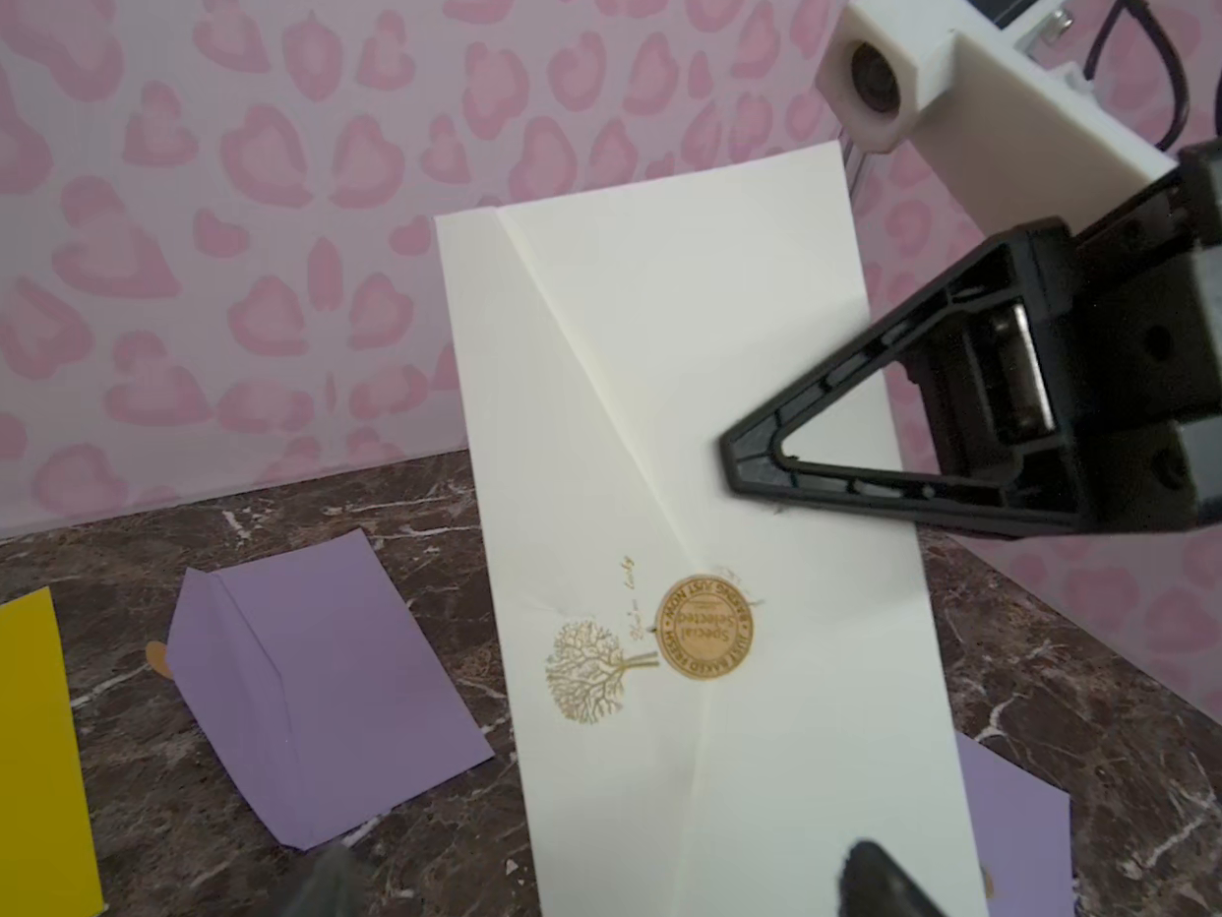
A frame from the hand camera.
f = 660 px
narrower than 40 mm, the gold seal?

yes

